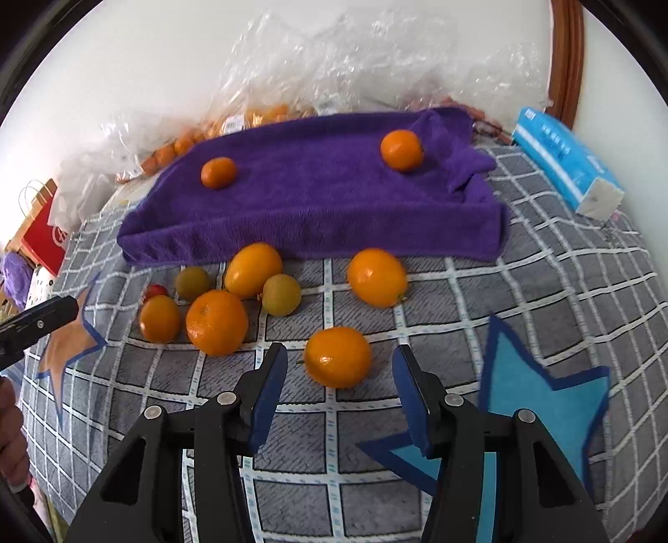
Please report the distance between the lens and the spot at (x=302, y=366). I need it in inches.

Somewhere near 5.4 inches.

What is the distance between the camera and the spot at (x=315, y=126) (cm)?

Close to 28.1 centimetres.

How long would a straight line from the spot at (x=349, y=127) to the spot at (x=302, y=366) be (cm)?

Close to 28.2 centimetres.

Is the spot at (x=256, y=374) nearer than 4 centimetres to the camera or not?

no

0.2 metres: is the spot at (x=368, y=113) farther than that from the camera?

yes

